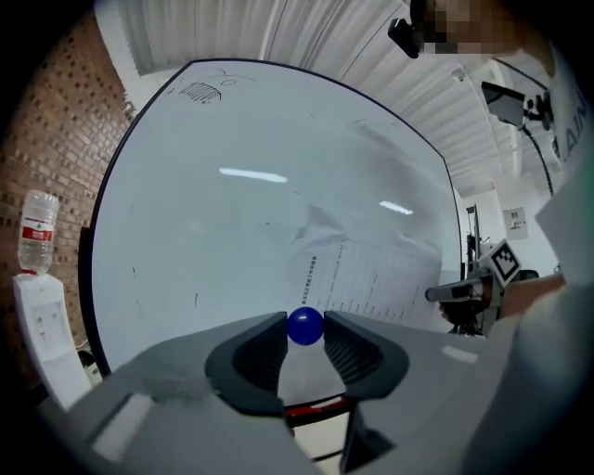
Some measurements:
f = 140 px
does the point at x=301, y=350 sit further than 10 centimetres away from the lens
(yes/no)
yes

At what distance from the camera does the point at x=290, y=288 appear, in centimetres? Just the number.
20.5

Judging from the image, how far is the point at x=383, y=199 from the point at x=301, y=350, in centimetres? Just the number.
34.0

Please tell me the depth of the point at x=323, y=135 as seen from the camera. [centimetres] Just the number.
25.1

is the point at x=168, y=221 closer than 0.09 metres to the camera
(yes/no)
no

